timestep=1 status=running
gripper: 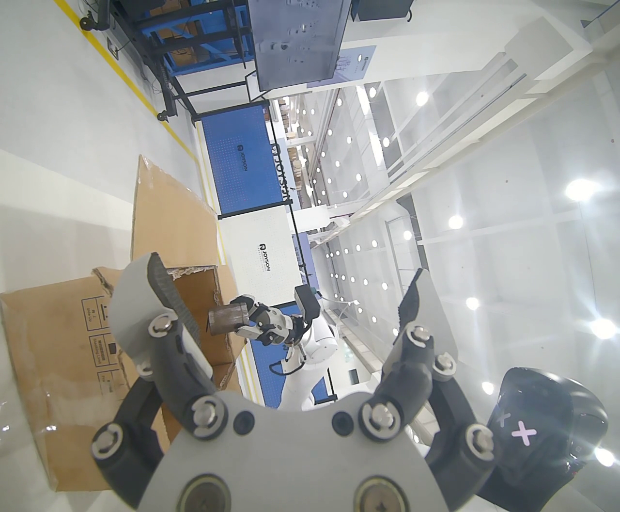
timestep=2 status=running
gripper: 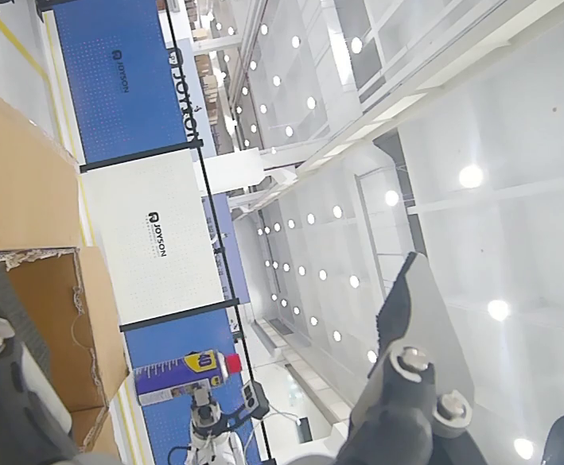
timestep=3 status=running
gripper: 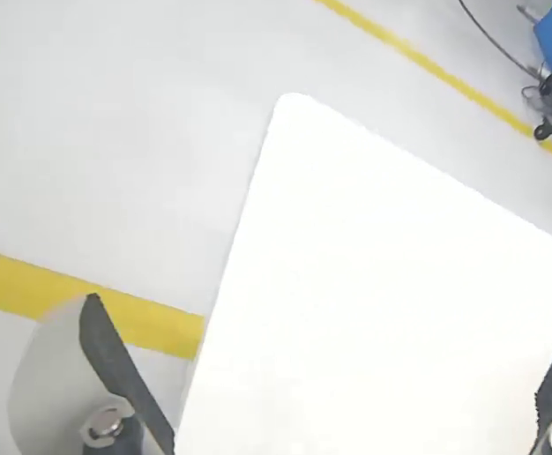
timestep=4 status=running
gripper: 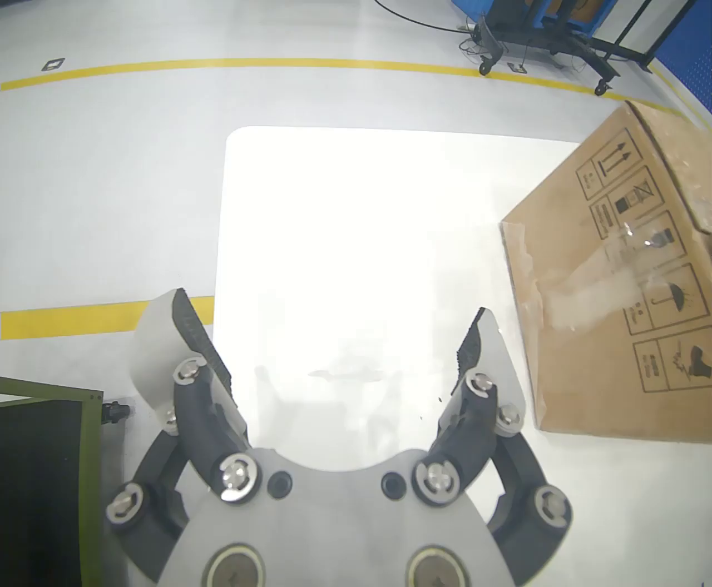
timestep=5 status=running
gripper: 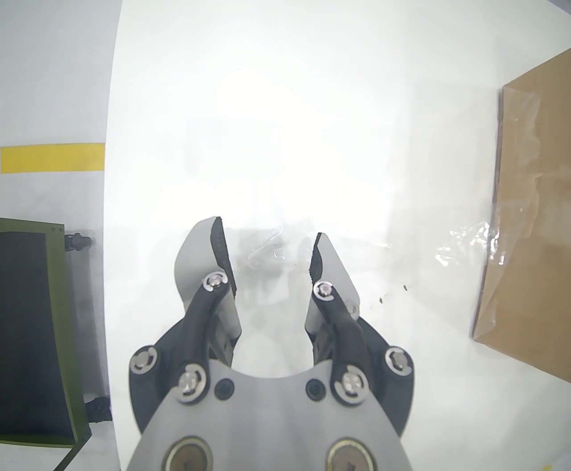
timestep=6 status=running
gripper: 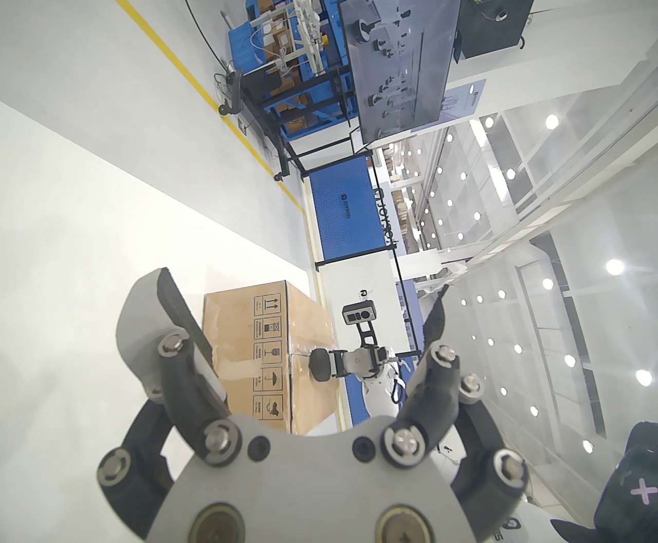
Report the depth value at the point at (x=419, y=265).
4.87 meters

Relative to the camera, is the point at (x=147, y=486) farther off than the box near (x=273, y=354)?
no

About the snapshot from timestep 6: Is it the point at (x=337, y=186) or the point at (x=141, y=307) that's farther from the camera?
the point at (x=337, y=186)

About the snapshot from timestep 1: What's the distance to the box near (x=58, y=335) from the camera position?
0.23 meters

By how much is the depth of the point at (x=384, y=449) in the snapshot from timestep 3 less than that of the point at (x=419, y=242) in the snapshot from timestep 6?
5.79 meters

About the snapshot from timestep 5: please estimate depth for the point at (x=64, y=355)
0.56 meters

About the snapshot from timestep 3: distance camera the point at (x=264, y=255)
0.30 meters

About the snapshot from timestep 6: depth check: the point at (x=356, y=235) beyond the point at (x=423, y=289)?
no

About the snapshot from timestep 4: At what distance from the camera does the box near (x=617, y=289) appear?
0.18 meters

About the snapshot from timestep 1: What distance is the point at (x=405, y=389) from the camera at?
0.06 meters

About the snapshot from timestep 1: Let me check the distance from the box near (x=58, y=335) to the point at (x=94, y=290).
0.07 meters

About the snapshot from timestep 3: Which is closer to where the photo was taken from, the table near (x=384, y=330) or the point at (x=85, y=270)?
the table near (x=384, y=330)

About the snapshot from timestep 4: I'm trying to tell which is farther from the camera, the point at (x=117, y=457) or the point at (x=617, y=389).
the point at (x=117, y=457)

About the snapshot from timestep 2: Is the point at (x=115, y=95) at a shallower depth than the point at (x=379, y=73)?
yes

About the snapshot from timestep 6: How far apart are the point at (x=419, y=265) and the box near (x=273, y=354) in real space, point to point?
5.00 meters

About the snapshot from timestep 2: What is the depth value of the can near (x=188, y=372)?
0.63 meters

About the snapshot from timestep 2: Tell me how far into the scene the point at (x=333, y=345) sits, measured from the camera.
7.33 meters

